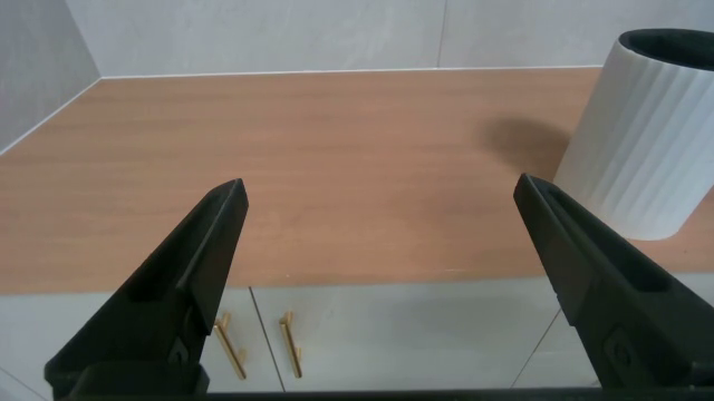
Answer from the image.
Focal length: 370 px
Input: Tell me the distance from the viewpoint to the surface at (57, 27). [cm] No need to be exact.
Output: 68
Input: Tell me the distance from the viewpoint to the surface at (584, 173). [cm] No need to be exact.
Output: 40
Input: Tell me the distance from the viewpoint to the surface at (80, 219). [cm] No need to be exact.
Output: 45
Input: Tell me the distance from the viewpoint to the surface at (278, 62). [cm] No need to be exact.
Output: 79
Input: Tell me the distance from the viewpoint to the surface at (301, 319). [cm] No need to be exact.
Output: 42
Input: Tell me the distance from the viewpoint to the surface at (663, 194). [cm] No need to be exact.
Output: 36
